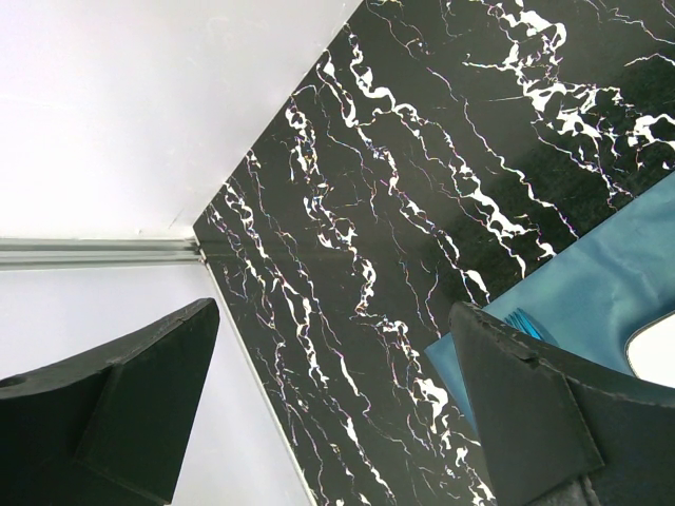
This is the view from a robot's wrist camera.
From the camera's point of view, which is nearer: the spot at (440, 200) or the spot at (243, 132)? The spot at (440, 200).
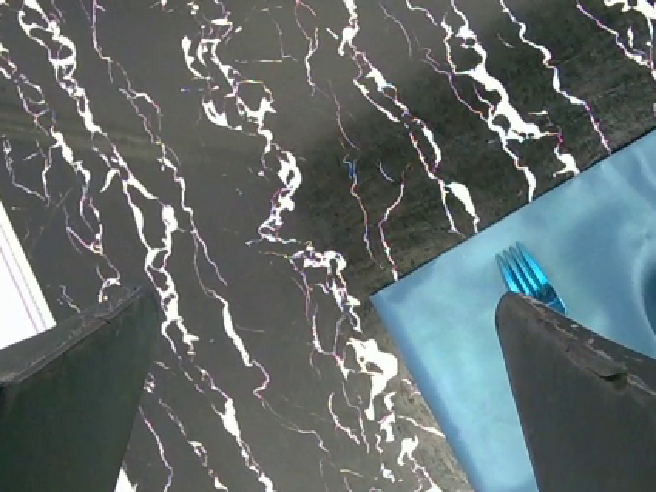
From the camera's point of view, which is nearer: the spot at (550, 455) or the spot at (571, 316)? The spot at (550, 455).
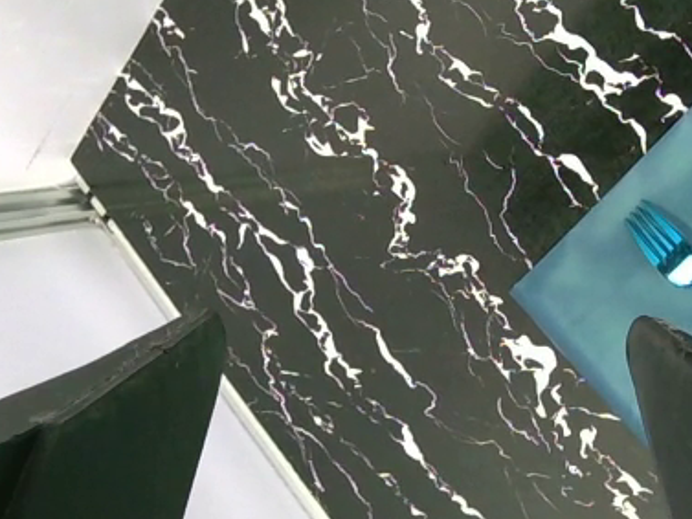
From the camera's point of view, which is nearer: the spot at (689, 411) or the spot at (256, 512)? The spot at (689, 411).
